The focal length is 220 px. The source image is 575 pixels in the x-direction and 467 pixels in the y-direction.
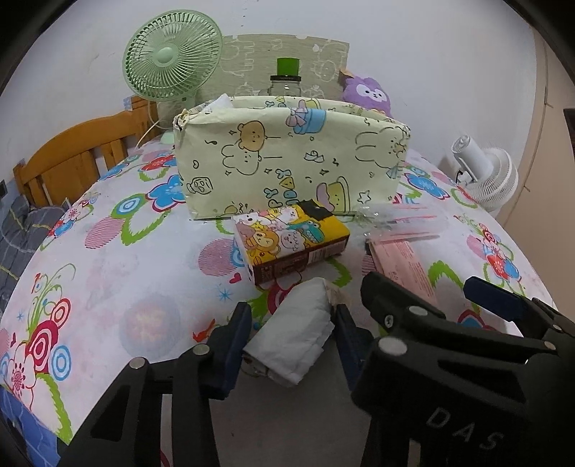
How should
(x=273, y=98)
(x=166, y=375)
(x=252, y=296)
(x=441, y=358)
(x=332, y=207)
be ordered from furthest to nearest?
(x=273, y=98), (x=332, y=207), (x=252, y=296), (x=166, y=375), (x=441, y=358)

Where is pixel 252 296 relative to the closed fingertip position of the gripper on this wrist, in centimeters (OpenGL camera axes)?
(-2.4, 0.6, -0.7)

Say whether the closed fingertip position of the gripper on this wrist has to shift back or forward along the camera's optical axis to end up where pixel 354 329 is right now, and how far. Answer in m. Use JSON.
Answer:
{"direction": "back", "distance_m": 0.040}

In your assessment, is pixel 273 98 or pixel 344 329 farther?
pixel 273 98

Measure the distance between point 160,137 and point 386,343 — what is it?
666 mm

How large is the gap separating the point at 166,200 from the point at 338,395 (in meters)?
0.247

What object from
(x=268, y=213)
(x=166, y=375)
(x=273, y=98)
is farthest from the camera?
(x=273, y=98)

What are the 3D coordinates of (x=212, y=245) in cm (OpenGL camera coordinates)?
(-6.2, 0.4, -17.1)

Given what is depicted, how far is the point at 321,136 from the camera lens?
0.147 meters

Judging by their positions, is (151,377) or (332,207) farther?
(332,207)

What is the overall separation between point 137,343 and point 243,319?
7.6 centimetres

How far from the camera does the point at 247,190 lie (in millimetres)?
174

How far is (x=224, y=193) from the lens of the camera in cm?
17.1

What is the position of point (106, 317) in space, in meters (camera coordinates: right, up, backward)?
(-0.129, -0.047, -0.111)

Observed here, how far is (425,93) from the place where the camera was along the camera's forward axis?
0.499 m

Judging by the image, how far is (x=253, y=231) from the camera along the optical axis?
0.477ft

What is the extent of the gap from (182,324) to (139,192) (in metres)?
0.217

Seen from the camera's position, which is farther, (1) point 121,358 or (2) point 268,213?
(2) point 268,213

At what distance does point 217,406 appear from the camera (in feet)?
0.282

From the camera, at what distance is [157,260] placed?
0.506 feet

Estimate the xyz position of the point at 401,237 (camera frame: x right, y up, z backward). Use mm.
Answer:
(94, 12, -170)

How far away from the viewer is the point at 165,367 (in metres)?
0.068

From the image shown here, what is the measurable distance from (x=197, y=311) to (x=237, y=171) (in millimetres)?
106

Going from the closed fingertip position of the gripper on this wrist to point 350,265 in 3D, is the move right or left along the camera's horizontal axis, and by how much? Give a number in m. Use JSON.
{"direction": "right", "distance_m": 0.046}

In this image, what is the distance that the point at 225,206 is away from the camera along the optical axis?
182 millimetres

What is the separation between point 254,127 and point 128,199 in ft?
0.680

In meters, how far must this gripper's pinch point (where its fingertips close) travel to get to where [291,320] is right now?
0.029
